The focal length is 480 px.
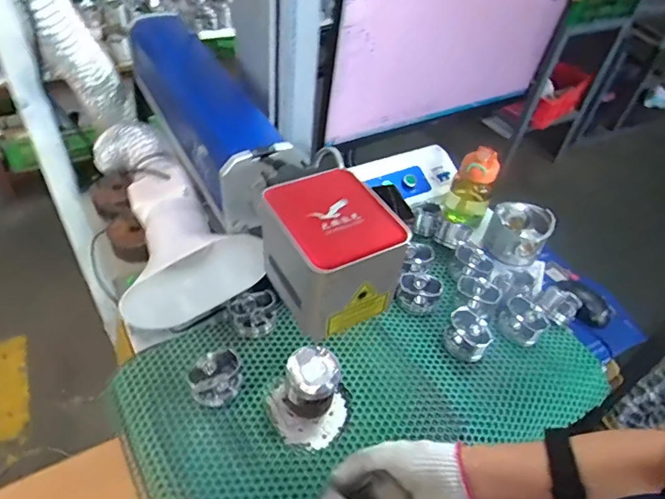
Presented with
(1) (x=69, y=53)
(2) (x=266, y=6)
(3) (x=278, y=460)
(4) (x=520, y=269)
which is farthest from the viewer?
(4) (x=520, y=269)

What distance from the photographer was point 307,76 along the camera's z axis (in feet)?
2.202

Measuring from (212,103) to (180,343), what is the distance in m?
0.376

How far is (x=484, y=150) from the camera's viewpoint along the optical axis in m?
0.980

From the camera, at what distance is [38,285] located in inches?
94.74

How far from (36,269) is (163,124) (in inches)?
81.11

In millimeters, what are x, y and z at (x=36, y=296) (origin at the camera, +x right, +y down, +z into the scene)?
(-1470, 233, 2401)

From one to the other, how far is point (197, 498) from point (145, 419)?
13.4 centimetres

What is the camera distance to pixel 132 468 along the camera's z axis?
64.8 cm

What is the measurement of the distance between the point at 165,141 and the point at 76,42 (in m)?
0.235

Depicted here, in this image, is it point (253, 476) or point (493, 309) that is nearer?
point (253, 476)

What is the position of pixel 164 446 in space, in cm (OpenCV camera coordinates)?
(-22.4, 26.4, 64.6)

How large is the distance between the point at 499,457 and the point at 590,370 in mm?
482

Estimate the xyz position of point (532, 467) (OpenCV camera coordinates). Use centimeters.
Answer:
(19.2, 20.9, 46.5)

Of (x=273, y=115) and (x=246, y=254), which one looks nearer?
(x=246, y=254)

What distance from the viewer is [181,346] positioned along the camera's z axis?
0.770 m

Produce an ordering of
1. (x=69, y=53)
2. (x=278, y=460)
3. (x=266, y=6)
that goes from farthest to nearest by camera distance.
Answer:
(x=69, y=53)
(x=278, y=460)
(x=266, y=6)

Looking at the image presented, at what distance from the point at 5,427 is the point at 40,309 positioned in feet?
3.614

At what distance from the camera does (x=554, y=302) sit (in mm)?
860

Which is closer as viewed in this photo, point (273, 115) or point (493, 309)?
point (273, 115)

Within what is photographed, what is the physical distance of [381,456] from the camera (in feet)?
1.583

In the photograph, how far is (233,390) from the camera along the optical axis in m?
0.701

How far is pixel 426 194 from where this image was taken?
3.781ft
